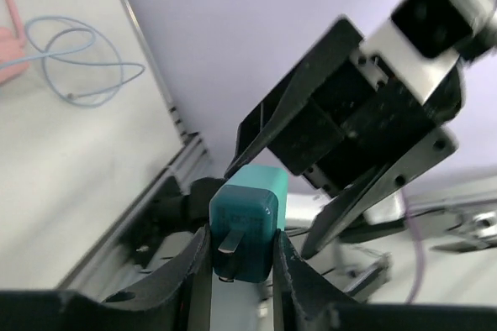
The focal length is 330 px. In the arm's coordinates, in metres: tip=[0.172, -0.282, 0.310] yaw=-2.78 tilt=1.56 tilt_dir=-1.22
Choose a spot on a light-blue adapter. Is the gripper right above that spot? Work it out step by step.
Light-blue adapter: at (248, 207)
Going straight down, the gripper lands: left of the picture
Gap right in the picture ≈ -0.022 m (measured parallel to the ground, though from here the point appears right of the landing spot)
Gap up in the picture ≈ -0.002 m
Picture right, in the arm's axes = (cos(yaw), sin(yaw)) = (cos(-2.78), sin(-2.78)) = (-0.935, -0.354)
Picture up, in the arm's axes = (-sin(yaw), cos(yaw)) = (0.354, -0.935)
Move = gap right × picture right + gap up × picture up = -0.022 × (-0.935, -0.354) + (-0.002) × (0.354, -0.935) = (0.020, 0.010) m
Target = tip + move = (0.172, -0.282) + (0.020, 0.010) = (0.192, -0.272) m
Distance to move = √(0.020² + 0.010²) = 0.022 m
Lined up (within 0.02 m)? 0.022 ≥ 0.02, so no
